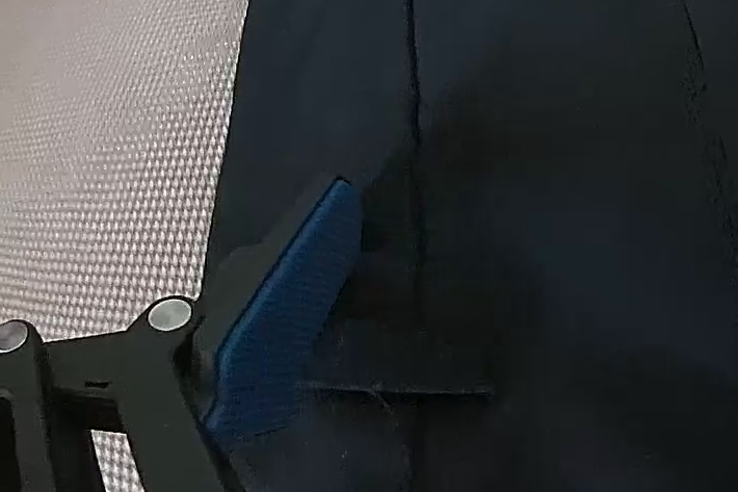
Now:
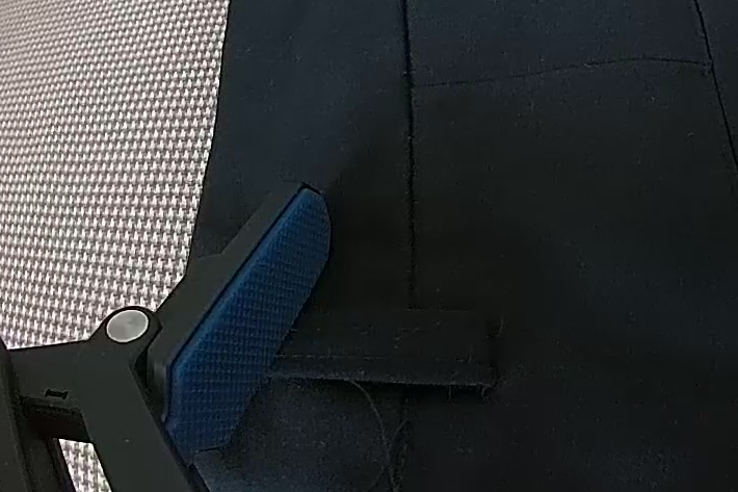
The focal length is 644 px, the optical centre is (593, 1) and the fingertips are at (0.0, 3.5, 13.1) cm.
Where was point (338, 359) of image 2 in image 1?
[356, 370]
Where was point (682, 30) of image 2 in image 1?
[676, 52]
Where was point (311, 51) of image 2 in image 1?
[321, 88]
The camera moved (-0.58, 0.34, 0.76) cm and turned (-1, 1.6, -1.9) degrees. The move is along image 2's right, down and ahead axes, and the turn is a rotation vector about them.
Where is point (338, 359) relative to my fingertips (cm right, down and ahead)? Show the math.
In image 1: (356, 370)
Lens distortion: too large to triangulate
Depth ≈ 9.3 cm
Right of the camera ≈ -4.4 cm
Down from the camera ≈ 6.2 cm
Offset = (right, down, depth) − fingertips = (-4.4, 6.2, 9.3) − (0.0, 3.5, 13.1) = (-4.4, 2.7, -3.8) cm
Between the fingers? maybe
